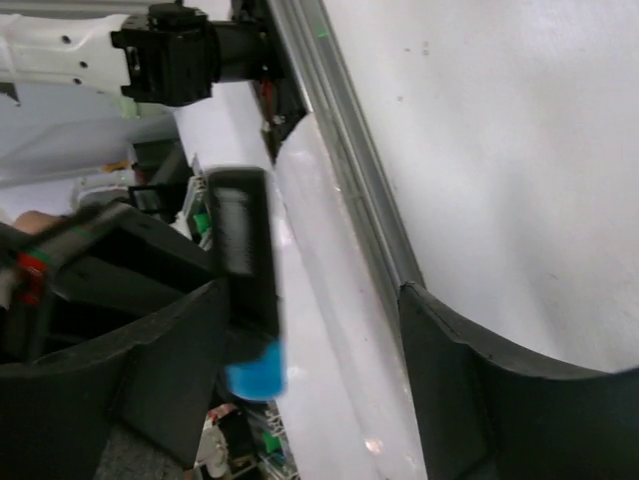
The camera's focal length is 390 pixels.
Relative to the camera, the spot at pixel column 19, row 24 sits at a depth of 0.334 m.
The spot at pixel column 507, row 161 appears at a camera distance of 0.226 m.
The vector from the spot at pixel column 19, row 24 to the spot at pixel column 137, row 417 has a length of 0.405 m.
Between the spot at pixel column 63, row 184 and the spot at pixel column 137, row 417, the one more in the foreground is the spot at pixel column 137, row 417.
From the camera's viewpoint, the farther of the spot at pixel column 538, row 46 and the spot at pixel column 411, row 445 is the spot at pixel column 411, row 445.
